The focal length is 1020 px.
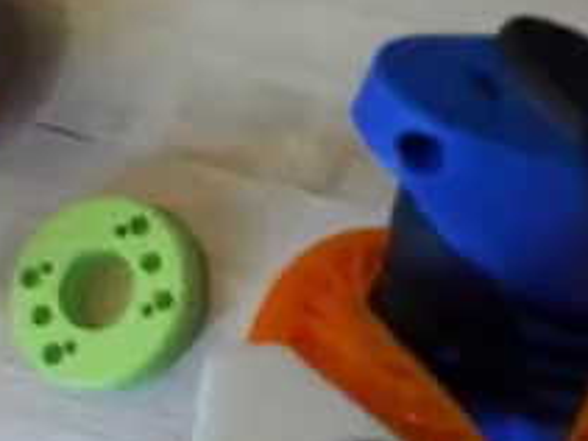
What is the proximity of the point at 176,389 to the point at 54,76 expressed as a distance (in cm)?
18.6

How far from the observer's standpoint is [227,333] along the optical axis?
501 mm

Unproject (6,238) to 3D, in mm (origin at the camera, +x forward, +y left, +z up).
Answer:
(557, 140, -9)

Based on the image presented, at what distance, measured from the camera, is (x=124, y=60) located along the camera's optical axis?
0.57m

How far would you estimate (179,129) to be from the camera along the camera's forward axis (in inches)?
21.36

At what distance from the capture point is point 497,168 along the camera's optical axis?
0.16 metres

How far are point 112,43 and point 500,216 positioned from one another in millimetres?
441

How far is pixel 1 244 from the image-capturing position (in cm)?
55.7

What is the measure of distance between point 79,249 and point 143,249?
32 mm

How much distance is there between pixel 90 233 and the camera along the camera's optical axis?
1.699 ft

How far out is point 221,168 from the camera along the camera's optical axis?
52.8 centimetres

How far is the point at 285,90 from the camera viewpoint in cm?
52.9

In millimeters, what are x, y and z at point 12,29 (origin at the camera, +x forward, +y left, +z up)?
(566, 140, 98)

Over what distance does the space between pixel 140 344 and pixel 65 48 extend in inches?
7.14

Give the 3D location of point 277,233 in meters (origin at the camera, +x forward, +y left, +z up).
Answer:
(0.507, 0.007, -0.006)

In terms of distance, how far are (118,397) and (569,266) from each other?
379 millimetres

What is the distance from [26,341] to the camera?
51.1 cm
